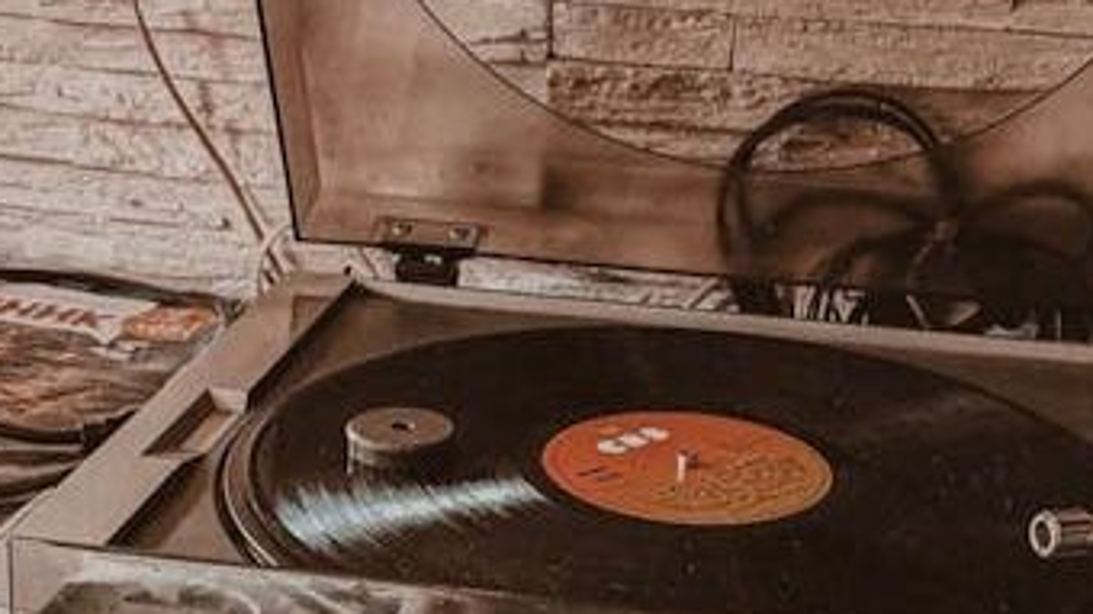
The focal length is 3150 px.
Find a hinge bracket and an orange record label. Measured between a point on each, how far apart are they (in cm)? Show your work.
Hinge bracket: at (429, 249), depth ≈ 122.7 cm
Orange record label: at (686, 467), depth ≈ 105.3 cm
Gap in the image plane ≈ 12.4 cm
Depth gap = 122.7 − 105.3 = 17.4 cm
Total distance = √(gap in the image plane² + depth gap²) = √(12.4² + 17.4²) = 21.4 cm
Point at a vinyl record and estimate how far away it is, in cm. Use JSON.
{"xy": [686, 512], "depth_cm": 101.8}
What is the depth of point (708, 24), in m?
1.211
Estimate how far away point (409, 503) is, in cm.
101.2
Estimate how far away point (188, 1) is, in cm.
132.1
